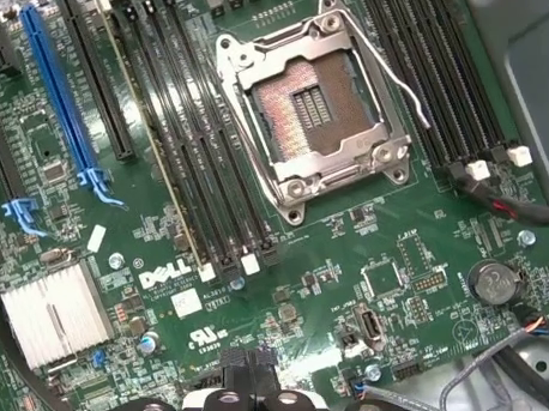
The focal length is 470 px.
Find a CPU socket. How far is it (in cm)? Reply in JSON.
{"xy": [318, 122], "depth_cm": 23.8}
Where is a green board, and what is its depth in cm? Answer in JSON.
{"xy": [392, 248], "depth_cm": 23.7}
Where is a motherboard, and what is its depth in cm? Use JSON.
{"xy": [161, 151], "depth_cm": 23.0}
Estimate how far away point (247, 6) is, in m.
0.241
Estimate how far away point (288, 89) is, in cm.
23.7
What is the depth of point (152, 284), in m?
0.243
